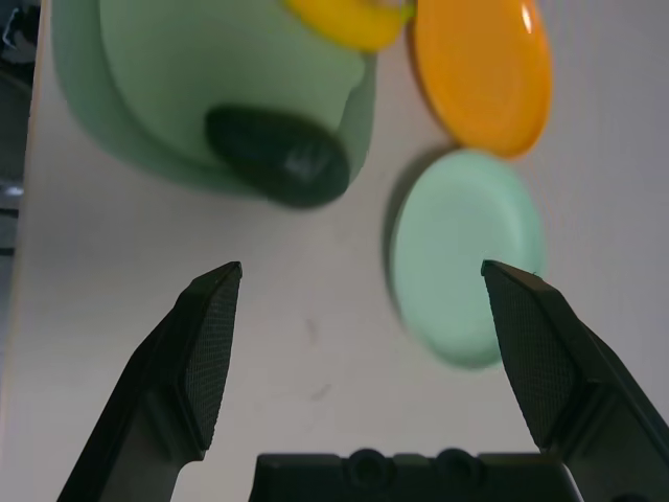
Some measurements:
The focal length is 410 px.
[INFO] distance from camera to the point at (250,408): 28 cm
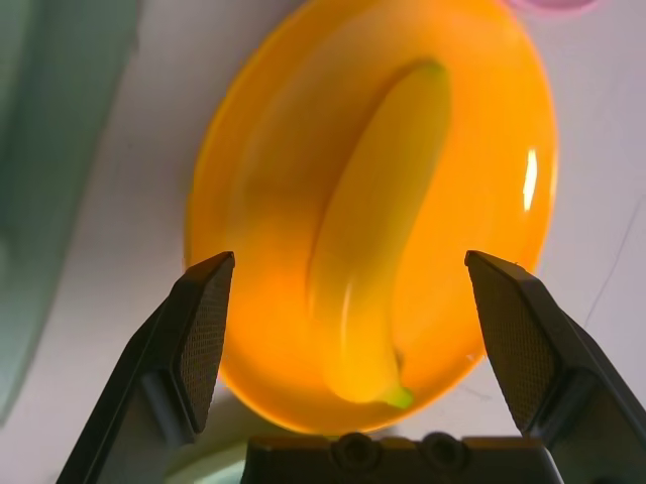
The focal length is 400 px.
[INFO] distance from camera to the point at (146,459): 8 cm
